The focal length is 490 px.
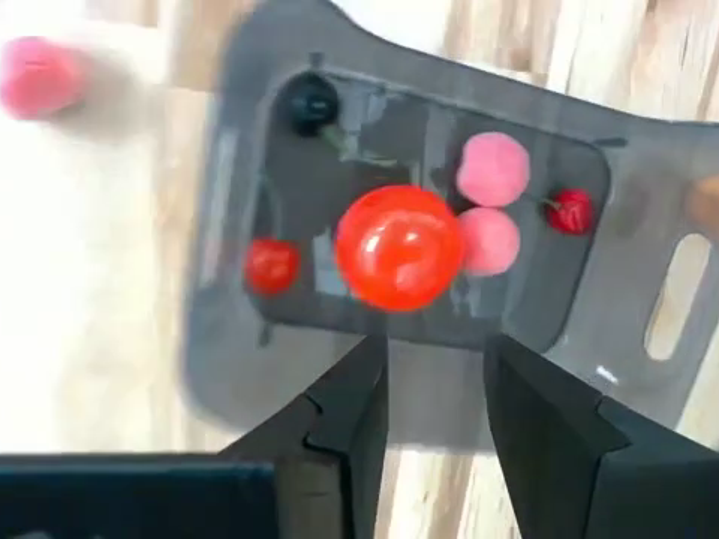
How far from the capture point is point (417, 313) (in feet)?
0.825

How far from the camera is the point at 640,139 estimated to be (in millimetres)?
243

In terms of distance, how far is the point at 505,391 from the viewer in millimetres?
88

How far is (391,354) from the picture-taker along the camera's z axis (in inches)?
10.10

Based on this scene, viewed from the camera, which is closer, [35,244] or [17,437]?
[35,244]

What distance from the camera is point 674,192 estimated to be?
25.2 cm

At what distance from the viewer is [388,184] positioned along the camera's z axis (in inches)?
9.15

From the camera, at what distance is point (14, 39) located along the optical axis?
204 millimetres

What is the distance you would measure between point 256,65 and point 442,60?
8.4 centimetres

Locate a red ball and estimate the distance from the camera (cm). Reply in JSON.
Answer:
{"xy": [397, 249], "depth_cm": 19.5}

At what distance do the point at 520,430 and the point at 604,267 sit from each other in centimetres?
20.8

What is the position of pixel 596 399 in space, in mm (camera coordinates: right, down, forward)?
(36, 20, 70)

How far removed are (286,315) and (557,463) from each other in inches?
7.38

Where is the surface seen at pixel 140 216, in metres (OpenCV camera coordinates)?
(-0.098, -0.024, 0.226)

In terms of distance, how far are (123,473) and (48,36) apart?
227 mm

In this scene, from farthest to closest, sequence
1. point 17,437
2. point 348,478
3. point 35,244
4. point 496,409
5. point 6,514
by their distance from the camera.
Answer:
point 17,437, point 35,244, point 496,409, point 348,478, point 6,514

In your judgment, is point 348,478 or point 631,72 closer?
point 348,478

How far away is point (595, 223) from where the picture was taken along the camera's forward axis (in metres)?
0.248
